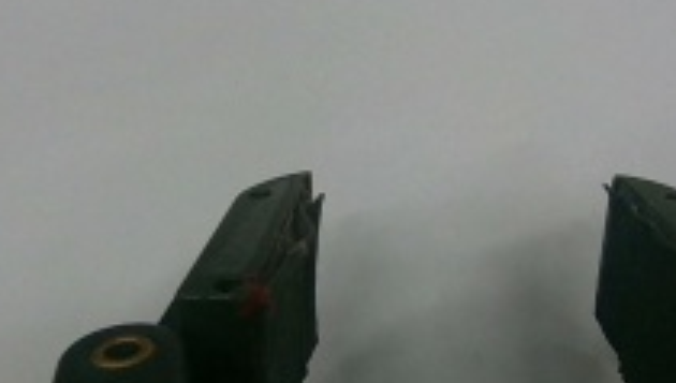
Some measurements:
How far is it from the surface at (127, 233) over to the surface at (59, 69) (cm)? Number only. 5.4
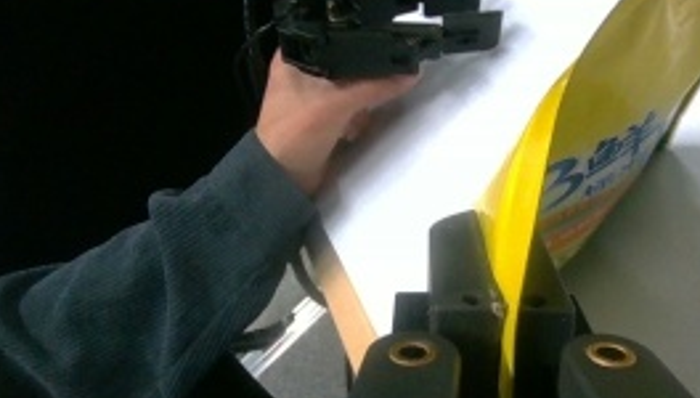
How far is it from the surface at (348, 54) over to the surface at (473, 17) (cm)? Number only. 8.1
